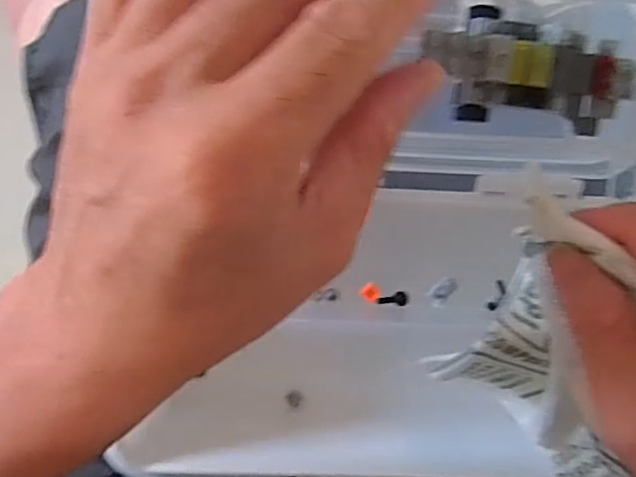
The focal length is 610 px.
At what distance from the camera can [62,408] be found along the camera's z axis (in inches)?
7.44

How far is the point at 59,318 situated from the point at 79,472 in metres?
0.257

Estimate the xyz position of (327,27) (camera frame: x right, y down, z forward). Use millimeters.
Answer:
(2, -54, 153)

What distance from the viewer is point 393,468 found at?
332 mm

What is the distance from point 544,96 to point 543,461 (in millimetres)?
201

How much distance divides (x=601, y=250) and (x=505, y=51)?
3.23 inches

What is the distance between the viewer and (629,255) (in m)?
0.222

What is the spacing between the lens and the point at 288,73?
147mm

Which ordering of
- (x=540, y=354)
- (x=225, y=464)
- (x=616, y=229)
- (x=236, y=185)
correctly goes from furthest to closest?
1. (x=225, y=464)
2. (x=540, y=354)
3. (x=616, y=229)
4. (x=236, y=185)

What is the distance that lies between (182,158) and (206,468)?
233mm

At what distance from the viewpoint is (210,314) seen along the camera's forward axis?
176mm

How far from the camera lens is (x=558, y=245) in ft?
0.784

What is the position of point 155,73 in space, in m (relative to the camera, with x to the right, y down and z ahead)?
(-0.040, -0.041, 0.150)

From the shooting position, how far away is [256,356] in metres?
0.391

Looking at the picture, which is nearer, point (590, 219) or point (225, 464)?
point (590, 219)

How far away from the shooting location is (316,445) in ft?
1.149

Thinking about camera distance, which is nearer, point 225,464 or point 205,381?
point 225,464

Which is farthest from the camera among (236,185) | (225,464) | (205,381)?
(205,381)

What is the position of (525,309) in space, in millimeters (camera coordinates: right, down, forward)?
(96, 32, 282)

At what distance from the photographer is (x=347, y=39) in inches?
6.03

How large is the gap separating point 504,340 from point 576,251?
0.061 metres

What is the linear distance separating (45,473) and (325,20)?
0.165 metres
